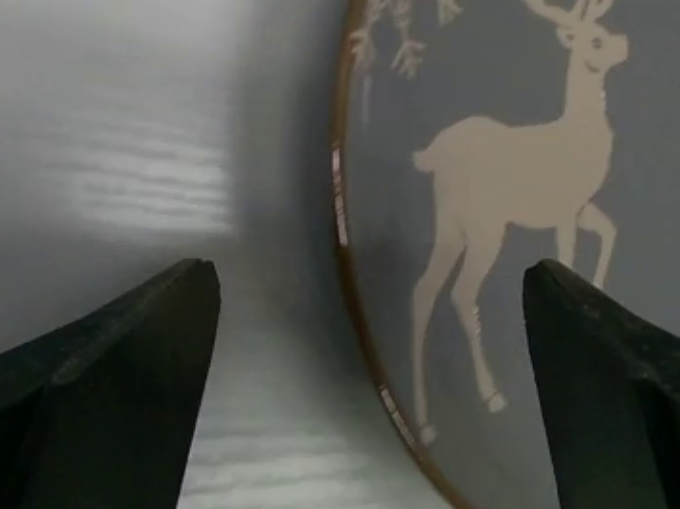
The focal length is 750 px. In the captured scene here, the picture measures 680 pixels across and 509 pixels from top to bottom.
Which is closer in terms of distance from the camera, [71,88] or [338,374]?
[71,88]

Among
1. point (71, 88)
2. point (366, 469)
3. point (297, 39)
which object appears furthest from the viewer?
point (366, 469)

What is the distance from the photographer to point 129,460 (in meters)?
0.111

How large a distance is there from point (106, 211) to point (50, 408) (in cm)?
5.9

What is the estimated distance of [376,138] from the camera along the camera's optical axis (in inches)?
5.98

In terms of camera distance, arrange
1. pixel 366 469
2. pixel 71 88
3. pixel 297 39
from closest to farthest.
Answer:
1. pixel 71 88
2. pixel 297 39
3. pixel 366 469

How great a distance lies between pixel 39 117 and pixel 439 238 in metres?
0.086

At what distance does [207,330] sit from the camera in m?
0.151

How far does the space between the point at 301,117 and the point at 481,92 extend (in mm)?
45

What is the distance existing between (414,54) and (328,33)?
1.9cm

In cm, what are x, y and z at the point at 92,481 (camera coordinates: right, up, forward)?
(-3.1, -2.8, 9.8)

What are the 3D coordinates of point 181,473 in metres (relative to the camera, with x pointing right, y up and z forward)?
(-0.027, -0.038, 0.136)

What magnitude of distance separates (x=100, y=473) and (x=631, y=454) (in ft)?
0.217

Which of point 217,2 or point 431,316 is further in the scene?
point 431,316

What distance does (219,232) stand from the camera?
15.0 cm

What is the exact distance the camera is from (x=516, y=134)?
180 millimetres

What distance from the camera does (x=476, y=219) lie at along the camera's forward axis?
17.5cm

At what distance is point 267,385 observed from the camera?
0.525ft

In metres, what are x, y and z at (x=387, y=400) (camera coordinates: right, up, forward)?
(0.010, -0.030, 0.156)

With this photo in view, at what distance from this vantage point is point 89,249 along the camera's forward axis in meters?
0.138

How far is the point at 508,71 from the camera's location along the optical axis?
0.577 feet

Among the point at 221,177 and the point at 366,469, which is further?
the point at 366,469

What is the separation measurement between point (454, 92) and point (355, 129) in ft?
0.107
